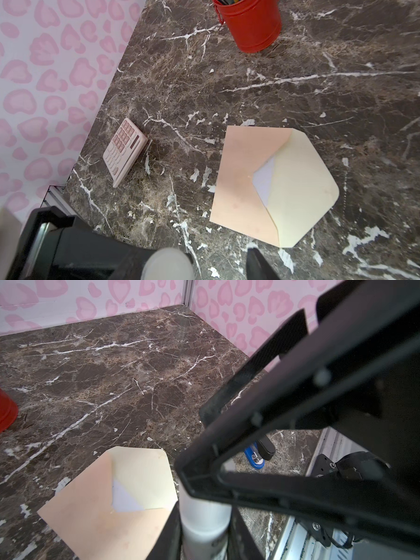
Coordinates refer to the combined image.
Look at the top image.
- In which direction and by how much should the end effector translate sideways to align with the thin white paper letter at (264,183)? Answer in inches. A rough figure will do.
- right: 4 in
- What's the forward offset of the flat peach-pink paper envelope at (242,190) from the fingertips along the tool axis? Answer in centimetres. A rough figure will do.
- approximately 19 cm
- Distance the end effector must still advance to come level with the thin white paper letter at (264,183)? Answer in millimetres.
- approximately 177 mm
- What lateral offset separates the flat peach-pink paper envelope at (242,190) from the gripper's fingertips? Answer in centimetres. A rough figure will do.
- right: 8 cm
